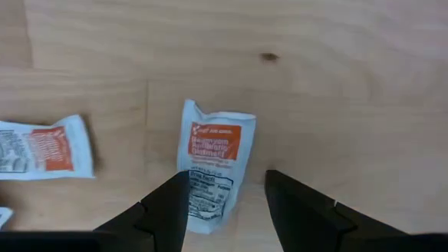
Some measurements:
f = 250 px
Prompt: How far would my fingertips travel in a straight line to get to the white-and-orange packet at pixel 214,174?
Response: 0.7 cm

